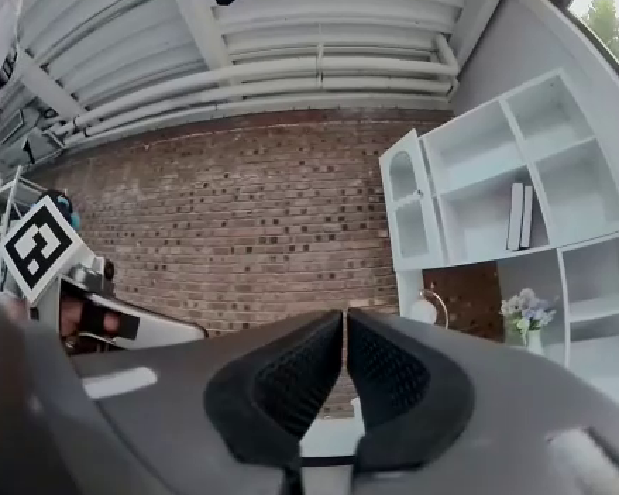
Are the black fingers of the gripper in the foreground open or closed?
Nearly or fully closed
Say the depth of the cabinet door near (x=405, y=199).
around 0.9 m
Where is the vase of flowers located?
In the white shelving unit
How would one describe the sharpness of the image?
The image is somewhat soft, with noticeable blur on the gripper in the foreground.
